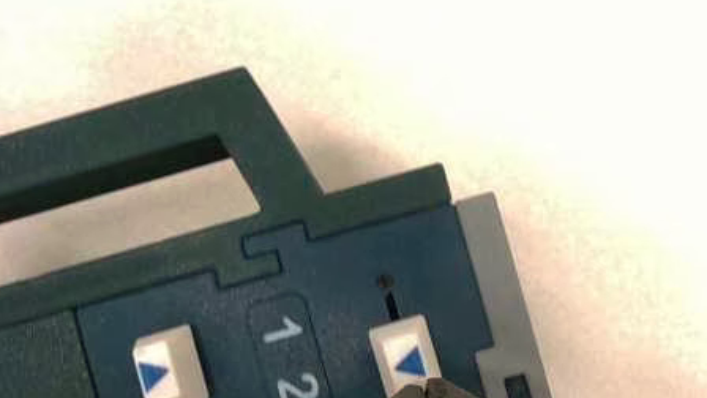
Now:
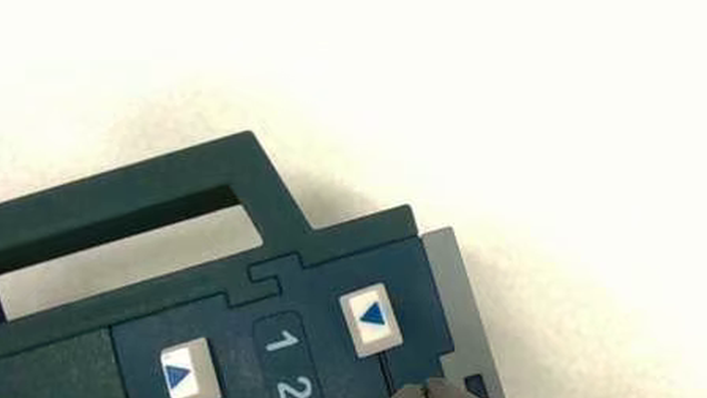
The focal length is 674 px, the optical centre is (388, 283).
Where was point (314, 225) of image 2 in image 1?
[326, 187]
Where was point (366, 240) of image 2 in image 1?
[388, 208]
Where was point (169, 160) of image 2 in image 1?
[143, 103]
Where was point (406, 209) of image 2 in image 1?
[437, 169]
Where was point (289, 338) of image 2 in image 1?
[291, 327]
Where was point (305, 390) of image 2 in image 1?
[310, 390]
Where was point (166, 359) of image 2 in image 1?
[140, 354]
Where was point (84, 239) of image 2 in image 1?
[44, 199]
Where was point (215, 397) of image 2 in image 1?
out of view
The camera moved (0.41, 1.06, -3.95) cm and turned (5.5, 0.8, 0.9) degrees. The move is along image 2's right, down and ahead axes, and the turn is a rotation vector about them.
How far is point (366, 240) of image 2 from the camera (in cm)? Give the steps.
In image 1: (388, 208)
Lens distortion: small
With the camera's turn undone = (388, 208) rotated by (-5.5, -0.8, -0.9) degrees = (378, 273)
Shift in y = 273 - 240 = 33 px
Pixels from centre = 273 - 283 = -10 px
Depth = (focal length · move down - pixels from centre · move ahead) / shift = (674 · 1.06 - (-10) · (-3.95)) / 33 = (714.44 - 39.5) / 33 = 674.94 / 33 = 20.5 cm
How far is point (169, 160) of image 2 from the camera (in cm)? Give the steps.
In image 1: (143, 103)
Lens distortion: small
With the camera's turn undone = (143, 103) rotated by (-5.5, -0.8, -0.9) degrees = (135, 174)
Shift in x = 135 - 169 = -34 px
Pixels from centre = 135 - 388 = -253 px
Depth = (focal length · move right - pixels from centre · move ahead) / shift = (674 · 0.41 - (-253) · (-3.95)) / (-34) = (276.34 - 999.35) / (-34) = -723.01 / (-34) = 21.3 cm
